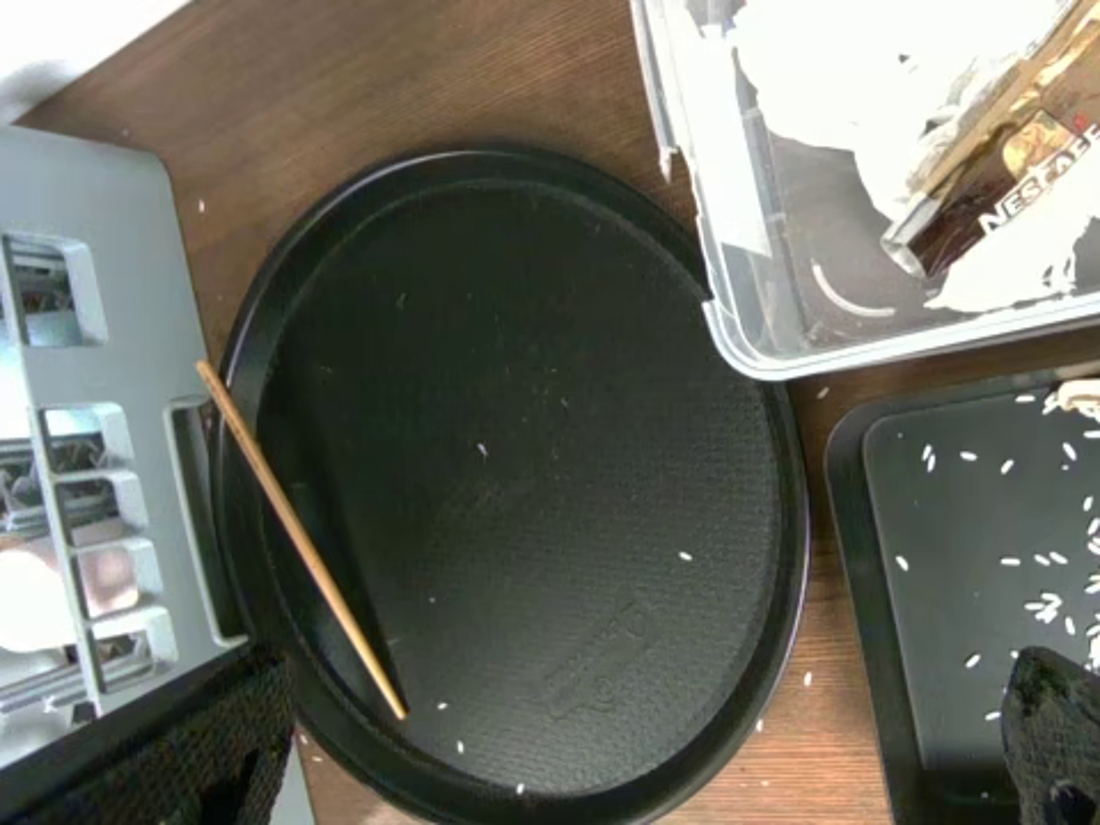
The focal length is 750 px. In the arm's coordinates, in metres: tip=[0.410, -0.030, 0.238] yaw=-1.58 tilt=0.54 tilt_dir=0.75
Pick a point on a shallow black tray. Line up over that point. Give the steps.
Shallow black tray: at (959, 516)
Going straight down, the gripper lands at: (860, 471)
Gap right in the image ~ 0.039 m
Gap up in the image ~ -0.017 m
Image right, in the arm's axes = (cos(yaw), sin(yaw)) = (cos(-1.58), sin(-1.58)) = (-0.009, -1.000)
Image up, in the arm's axes = (-sin(yaw), cos(yaw)) = (1.000, -0.009)
Move = gap right * image right + gap up * image up = 0.039 * (-0.009, -1.000) + (-0.017) * (1.000, -0.009) = (-0.017, -0.039) m
Target = tip + move = (0.410, -0.030) + (-0.017, -0.039) = (0.393, -0.069) m
Distance to move = sqrt((-0.017)**2 + (-0.039)**2) = 0.043 m
Lined up already (within 0.02 m)? 0.043 >= 0.02, so no
